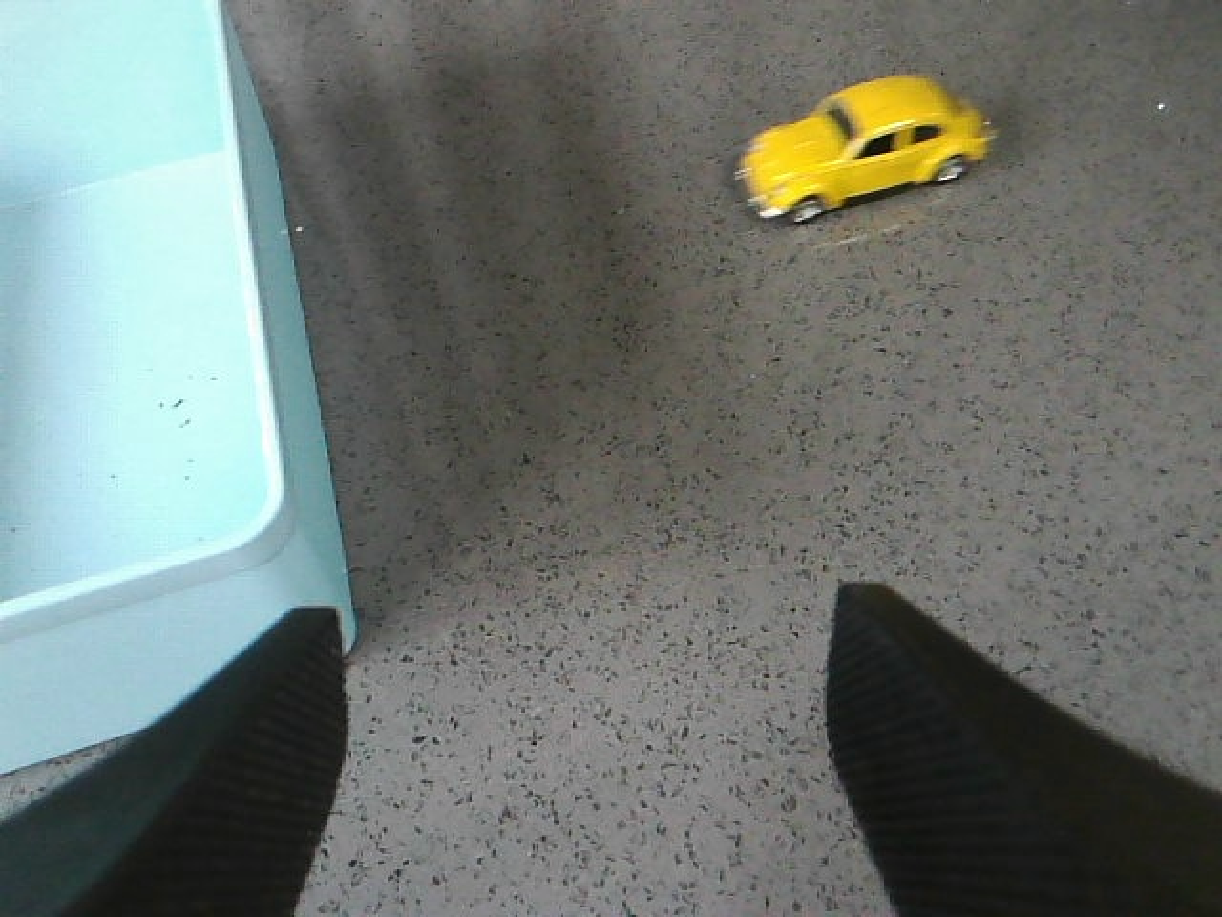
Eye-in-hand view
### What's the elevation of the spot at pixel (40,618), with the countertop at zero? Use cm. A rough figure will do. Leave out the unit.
10

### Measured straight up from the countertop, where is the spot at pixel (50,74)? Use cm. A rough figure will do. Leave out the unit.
7

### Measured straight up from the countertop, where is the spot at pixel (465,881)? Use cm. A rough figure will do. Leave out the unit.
0

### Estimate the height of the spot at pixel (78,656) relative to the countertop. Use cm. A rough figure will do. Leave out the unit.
7

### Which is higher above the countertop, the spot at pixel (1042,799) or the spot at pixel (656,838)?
spot at pixel (1042,799)

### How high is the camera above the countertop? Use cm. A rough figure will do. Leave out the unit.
31

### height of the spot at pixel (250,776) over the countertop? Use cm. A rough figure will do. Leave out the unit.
22

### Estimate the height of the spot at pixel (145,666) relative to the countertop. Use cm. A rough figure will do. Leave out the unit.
5

